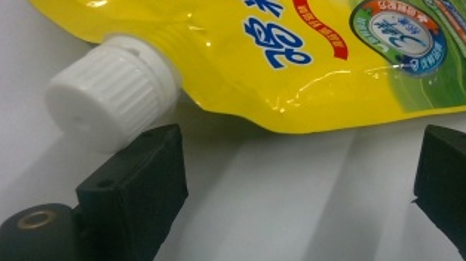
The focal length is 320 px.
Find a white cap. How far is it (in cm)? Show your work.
Pixel: (113, 91)
Edges: (63, 131), (161, 55)
Span in pixels = √((161 − 63)² + (131 − 55)²) = 124 px
True span ≈ 3.3 cm
Depth = focal length × true span ÷ span in pixels = 320 × 3.3 ÷ 124 = 8.5 cm
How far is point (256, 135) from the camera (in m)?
0.12
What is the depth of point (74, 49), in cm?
11.6
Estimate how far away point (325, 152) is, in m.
0.12
